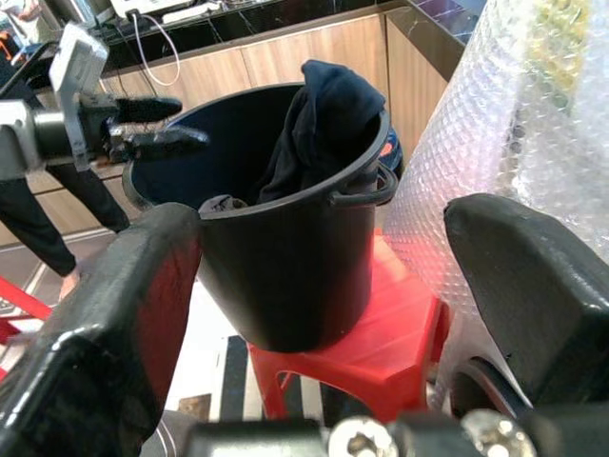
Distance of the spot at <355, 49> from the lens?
1147 millimetres
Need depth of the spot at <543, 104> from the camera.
221 millimetres
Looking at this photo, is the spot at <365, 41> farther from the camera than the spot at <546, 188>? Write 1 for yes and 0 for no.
1
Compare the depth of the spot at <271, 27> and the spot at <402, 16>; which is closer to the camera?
the spot at <402, 16>
